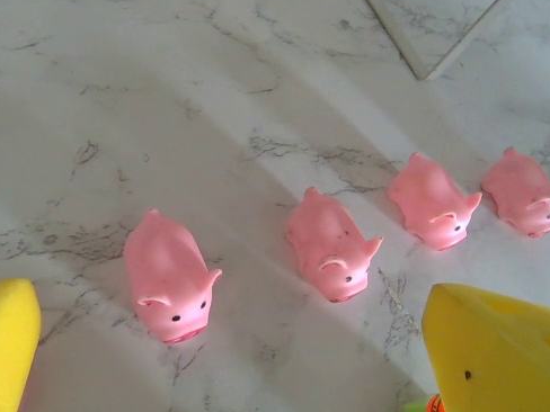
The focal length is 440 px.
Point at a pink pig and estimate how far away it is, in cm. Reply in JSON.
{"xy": [335, 254], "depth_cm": 18.4}
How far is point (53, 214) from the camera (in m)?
0.188
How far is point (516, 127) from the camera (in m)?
0.299
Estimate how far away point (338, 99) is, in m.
0.267
